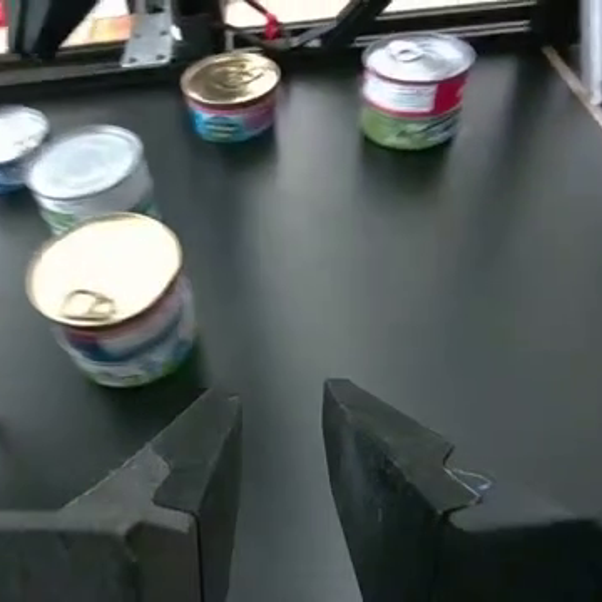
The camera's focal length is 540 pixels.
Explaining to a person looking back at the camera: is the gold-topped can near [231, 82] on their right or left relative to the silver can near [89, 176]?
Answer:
left
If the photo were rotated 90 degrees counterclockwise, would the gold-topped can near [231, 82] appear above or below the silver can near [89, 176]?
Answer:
above
